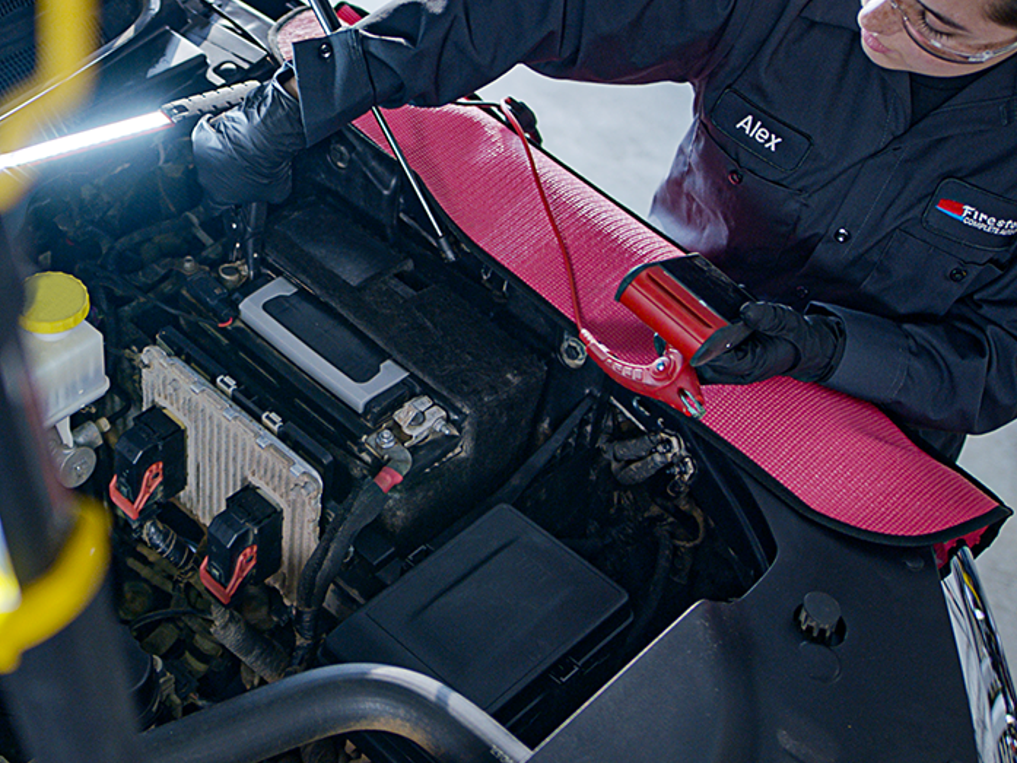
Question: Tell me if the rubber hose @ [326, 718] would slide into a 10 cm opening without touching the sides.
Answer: Yes.

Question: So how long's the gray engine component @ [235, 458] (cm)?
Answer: 23 cm.

